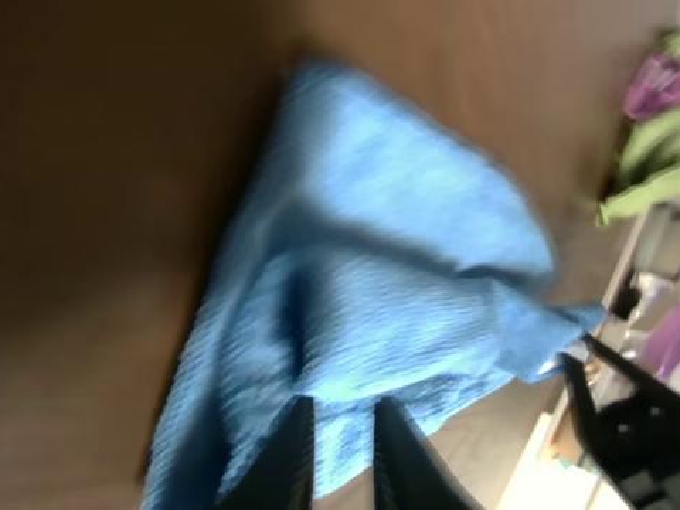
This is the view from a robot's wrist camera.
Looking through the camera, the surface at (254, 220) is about 11.6 cm away.
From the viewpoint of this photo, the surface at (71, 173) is 8.3 cm away.
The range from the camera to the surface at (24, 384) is 9.0 cm.
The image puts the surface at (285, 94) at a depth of 11.6 cm.
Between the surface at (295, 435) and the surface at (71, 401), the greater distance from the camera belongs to the surface at (71, 401).
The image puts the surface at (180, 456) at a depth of 12.1 cm.
